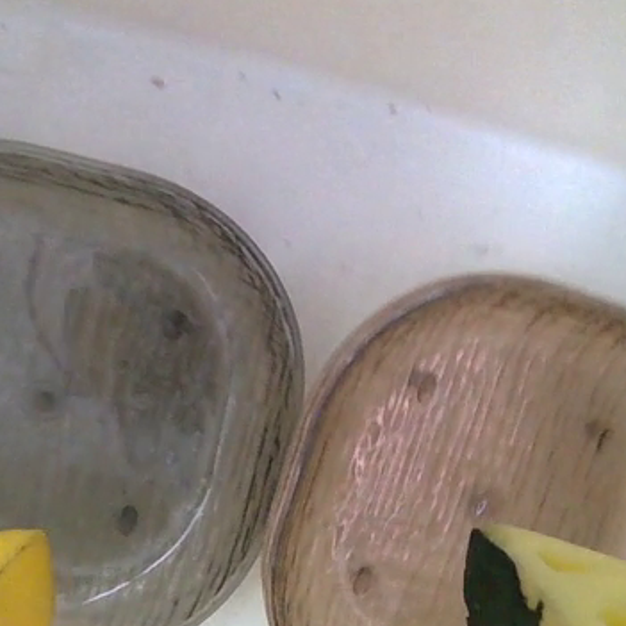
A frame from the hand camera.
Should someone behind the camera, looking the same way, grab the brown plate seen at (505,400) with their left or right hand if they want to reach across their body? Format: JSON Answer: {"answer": "left"}
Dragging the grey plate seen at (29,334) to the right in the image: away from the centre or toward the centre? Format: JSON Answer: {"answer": "toward the centre"}
